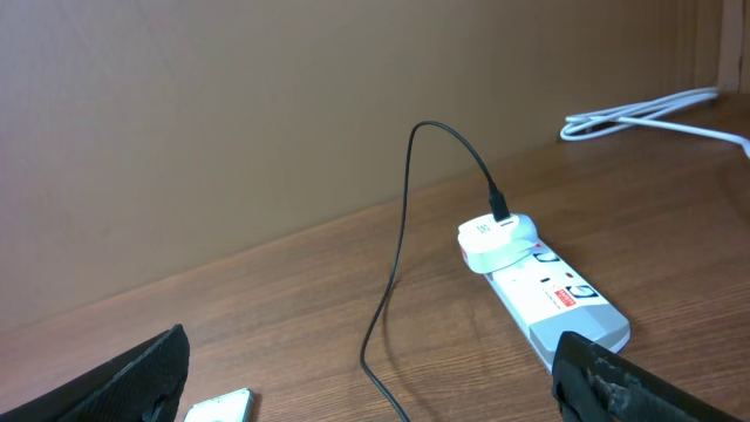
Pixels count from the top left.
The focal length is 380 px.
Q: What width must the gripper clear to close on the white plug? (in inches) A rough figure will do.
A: 3in.
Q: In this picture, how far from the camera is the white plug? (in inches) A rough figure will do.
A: 13in.
